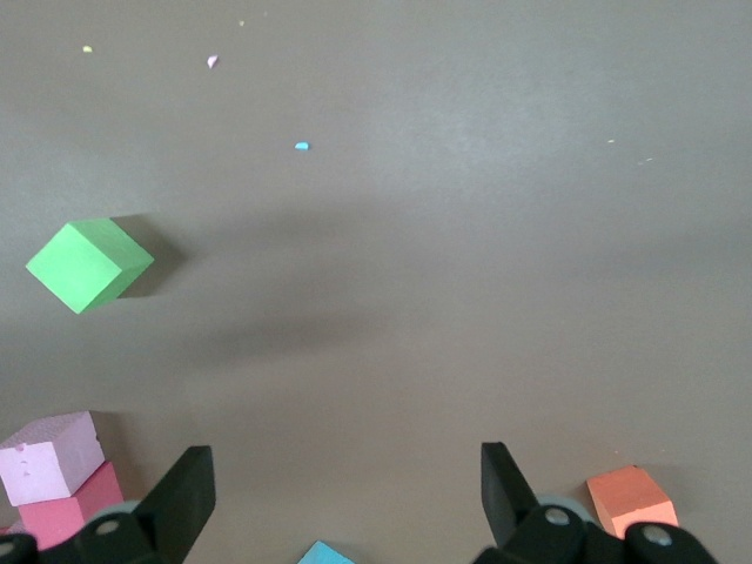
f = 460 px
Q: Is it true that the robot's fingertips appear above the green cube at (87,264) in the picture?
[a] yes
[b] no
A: b
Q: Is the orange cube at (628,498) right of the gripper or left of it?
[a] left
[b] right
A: b
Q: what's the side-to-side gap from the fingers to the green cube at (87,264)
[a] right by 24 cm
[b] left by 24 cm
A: b
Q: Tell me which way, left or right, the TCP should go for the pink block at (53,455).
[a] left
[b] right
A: a
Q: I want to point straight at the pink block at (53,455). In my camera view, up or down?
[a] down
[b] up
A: a
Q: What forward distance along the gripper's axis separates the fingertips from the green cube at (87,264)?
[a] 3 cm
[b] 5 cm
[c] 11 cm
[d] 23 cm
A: d
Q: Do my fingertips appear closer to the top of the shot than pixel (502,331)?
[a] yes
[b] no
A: b
